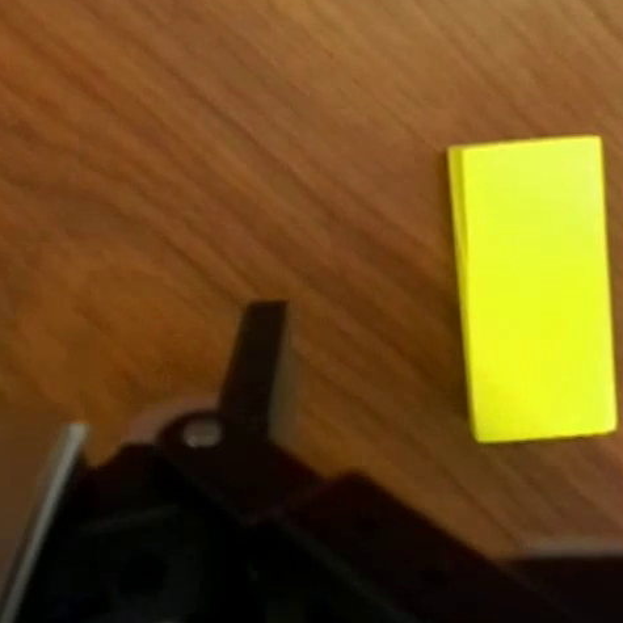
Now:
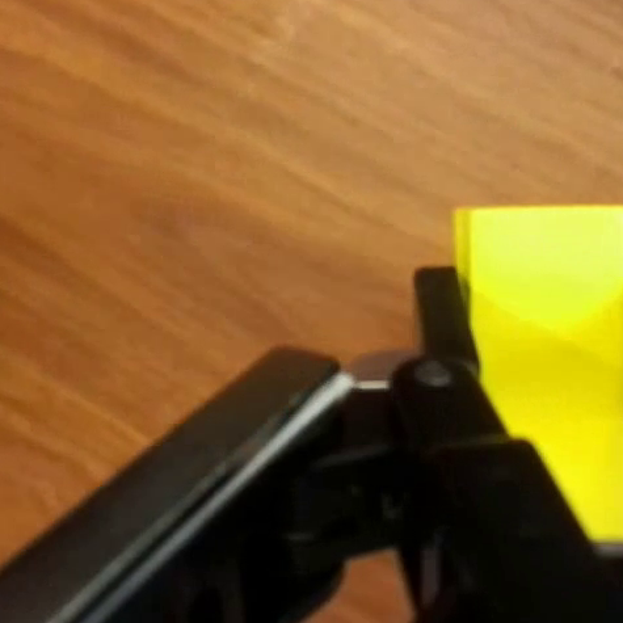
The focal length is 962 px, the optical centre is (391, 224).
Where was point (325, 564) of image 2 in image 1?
on the gripper
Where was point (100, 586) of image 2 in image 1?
on the gripper
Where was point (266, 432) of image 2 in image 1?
on the gripper
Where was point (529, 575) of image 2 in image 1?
on the gripper
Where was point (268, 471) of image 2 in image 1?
on the gripper
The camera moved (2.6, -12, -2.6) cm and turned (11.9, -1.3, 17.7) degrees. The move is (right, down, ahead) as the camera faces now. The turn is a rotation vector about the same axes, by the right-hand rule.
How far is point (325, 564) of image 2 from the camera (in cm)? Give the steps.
Same point in image 1: it moves with the camera, so can't triangulate
Depth by eye ≈ 12.0 cm
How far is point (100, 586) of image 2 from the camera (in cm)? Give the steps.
Same point in image 1: it moves with the camera, so can't triangulate
Depth by eye ≈ 8.8 cm
